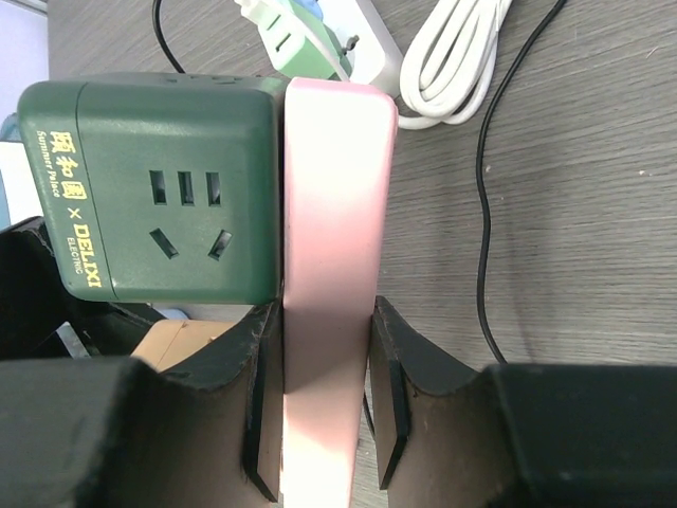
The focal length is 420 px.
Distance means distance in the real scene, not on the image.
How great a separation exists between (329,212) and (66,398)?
0.276 feet

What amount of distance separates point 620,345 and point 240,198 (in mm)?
191

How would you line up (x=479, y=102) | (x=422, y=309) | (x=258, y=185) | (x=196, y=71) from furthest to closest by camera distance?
(x=196, y=71) → (x=422, y=309) → (x=479, y=102) → (x=258, y=185)

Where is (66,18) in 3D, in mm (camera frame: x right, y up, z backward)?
(-426, 366, -638)

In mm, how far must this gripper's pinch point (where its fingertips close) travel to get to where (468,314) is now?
121

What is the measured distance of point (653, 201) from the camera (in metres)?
0.186

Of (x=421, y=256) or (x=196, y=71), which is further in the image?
(x=196, y=71)

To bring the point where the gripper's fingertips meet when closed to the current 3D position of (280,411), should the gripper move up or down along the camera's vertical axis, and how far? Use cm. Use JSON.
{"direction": "down", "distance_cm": 2.6}

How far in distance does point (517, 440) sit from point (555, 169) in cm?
20.9

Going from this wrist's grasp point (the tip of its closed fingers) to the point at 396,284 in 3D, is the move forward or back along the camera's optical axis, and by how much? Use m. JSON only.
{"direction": "forward", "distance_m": 0.121}

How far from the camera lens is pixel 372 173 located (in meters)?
0.108

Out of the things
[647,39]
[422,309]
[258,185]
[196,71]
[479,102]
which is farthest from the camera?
[196,71]

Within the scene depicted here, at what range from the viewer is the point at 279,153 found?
0.107 meters

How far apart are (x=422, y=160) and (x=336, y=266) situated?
0.163 m

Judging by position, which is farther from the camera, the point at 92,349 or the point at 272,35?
the point at 272,35

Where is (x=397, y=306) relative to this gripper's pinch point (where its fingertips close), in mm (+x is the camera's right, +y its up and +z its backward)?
(40, -16, -121)

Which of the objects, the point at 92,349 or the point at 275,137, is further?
the point at 92,349

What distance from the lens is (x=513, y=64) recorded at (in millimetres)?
219

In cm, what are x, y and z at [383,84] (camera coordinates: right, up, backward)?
(2.7, 10.4, -25.3)

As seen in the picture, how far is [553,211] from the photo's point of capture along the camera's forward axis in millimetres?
212

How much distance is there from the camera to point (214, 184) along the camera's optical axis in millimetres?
101

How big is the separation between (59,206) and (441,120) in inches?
7.87

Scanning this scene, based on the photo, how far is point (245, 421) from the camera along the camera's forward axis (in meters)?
0.068

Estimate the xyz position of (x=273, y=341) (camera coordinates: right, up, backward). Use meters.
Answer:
(-0.015, -0.020, -0.096)

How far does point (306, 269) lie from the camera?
0.116 m

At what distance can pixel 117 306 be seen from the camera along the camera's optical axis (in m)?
0.193

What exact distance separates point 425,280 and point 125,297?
0.185 m
